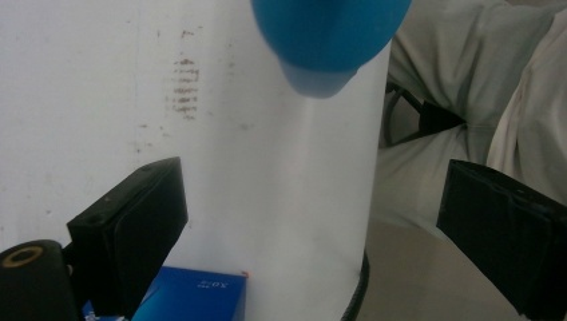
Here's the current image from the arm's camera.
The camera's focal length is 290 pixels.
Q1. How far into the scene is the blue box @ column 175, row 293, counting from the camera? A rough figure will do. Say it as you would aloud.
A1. three hundred twenty-four millimetres

